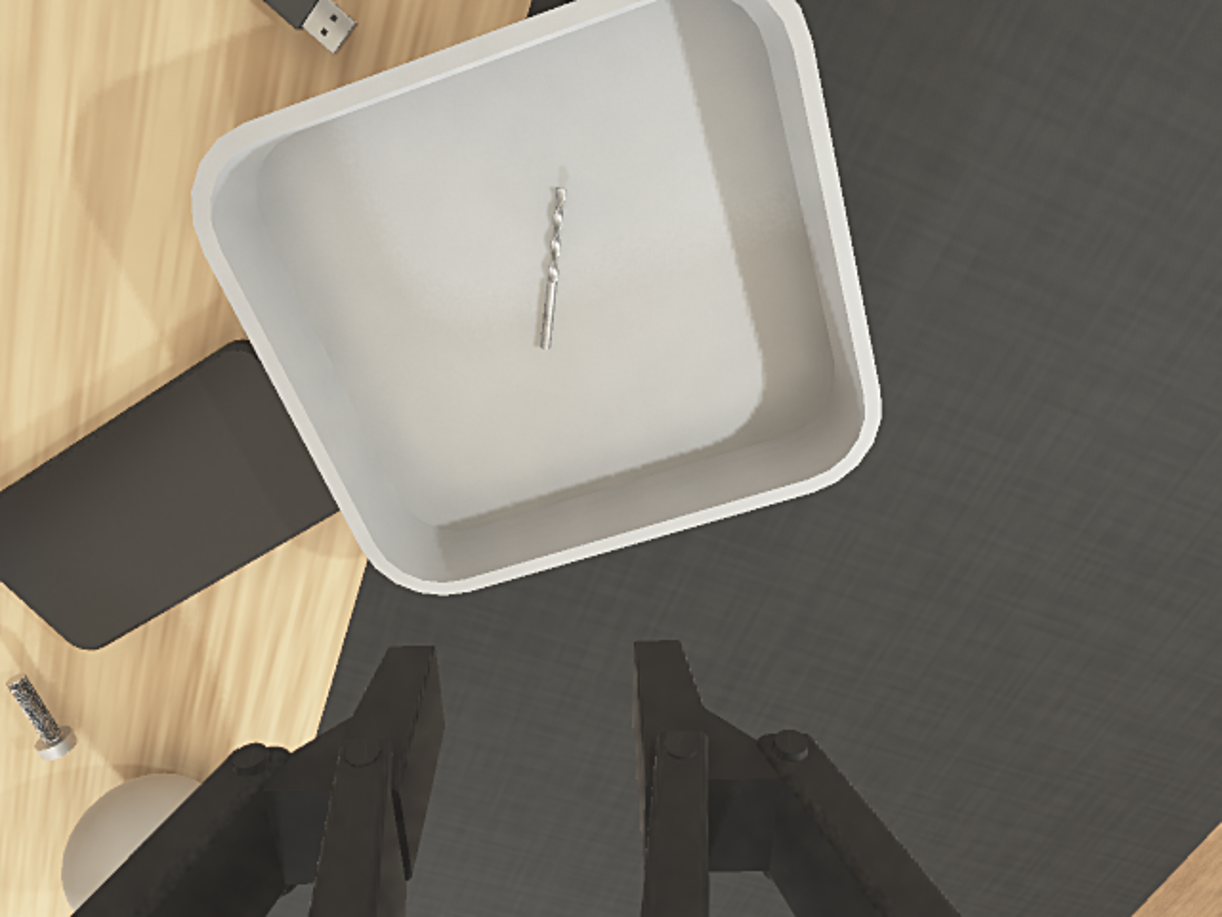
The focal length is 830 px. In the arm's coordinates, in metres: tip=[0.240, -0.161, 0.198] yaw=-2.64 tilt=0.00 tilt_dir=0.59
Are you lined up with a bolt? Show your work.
Bolt: at (42, 721)
Where the gripper would land: (565, 346)
Offset right in the picture ≈ -0.239 m
Offset up in the picture ≈ -0.170 m
Picture right, in the arm's axes = (cos(yaw), sin(yaw)) = (cos(-2.64), sin(-2.64)) = (-0.877, -0.481)
Picture up, in the arm's axes = (-sin(yaw), cos(yaw)) = (0.481, -0.877)
Move = offset right * picture right + offset up * picture up = -0.239 * (-0.877, -0.481) + (-0.170) * (0.481, -0.877) = (0.128, 0.264) m
Goal = tip + move = (0.240, -0.161) + (0.128, 0.264) = (0.368, 0.103) m
Distance to move = sqrt(0.128^2 + 0.264^2) = 0.293 m
Lined up (within 0.02 m)? 0.293 >= 0.02, so no
